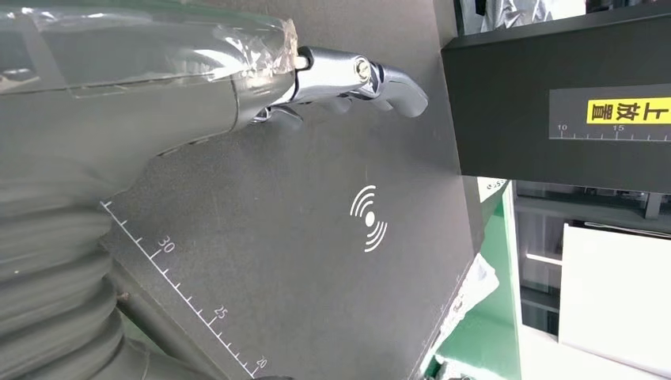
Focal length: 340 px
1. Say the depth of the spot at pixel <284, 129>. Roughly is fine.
It's 192mm away.
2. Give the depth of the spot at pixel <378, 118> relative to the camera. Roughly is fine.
Looks like 251mm.
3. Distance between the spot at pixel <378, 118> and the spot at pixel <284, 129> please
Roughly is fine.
About 86mm.
